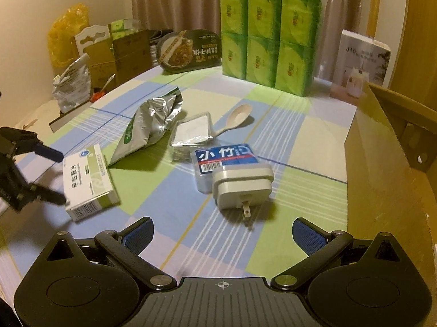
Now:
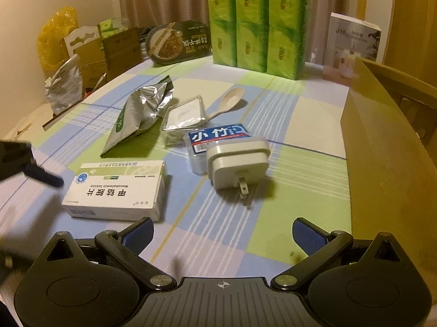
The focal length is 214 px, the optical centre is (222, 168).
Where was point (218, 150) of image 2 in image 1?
[224, 176]
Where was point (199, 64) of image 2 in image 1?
[208, 75]
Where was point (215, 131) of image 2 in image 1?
[222, 150]
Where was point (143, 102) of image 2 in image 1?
[152, 114]
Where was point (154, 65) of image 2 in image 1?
[163, 73]
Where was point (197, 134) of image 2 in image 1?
[204, 153]
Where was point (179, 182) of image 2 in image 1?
[184, 199]
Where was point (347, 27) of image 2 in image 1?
[358, 46]
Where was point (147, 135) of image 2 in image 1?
[154, 148]
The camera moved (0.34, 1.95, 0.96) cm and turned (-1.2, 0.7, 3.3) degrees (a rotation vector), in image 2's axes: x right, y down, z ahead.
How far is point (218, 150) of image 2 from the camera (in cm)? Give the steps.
In image 1: (224, 176)
Lens distortion: small
With the camera's turn undone = (224, 176) rotated by (1.2, -0.7, -3.3) degrees = (222, 171)
Parallax in y = 171 - 150 = 21 px
Pixels from centre = 171 - 168 = 3 px
Depth = (focal length * move down - pixels from centre * move ahead) / parallax = (214 * 1.95 - 3 * 0.96) / 21 = (417.3 - 2.88) / 21 = 414.42 / 21 = 19.7 cm
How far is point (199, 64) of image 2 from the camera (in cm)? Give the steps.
In image 1: (208, 75)
Lens distortion: too large to triangulate
Depth ~ 55.9 cm
